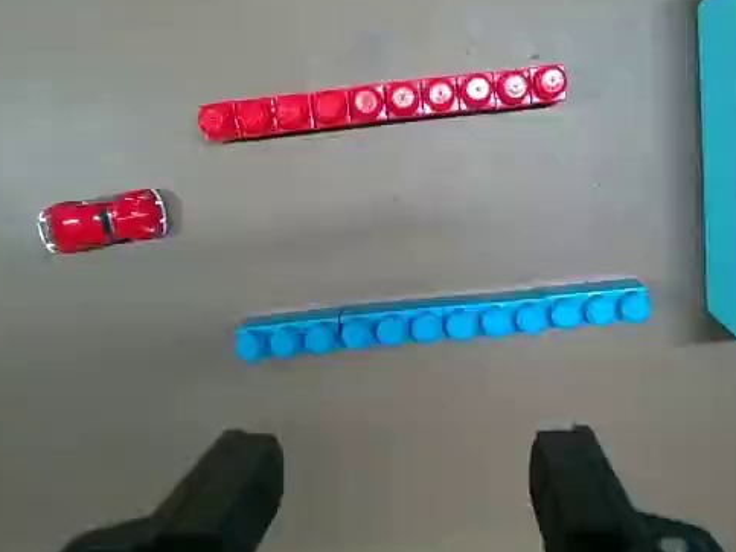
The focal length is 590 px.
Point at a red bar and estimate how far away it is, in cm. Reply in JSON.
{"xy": [521, 89], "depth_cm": 49.2}
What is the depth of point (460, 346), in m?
0.584
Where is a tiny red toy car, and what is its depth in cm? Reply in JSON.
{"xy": [131, 215], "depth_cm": 52.5}
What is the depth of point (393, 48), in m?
0.532
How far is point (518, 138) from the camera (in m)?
0.549
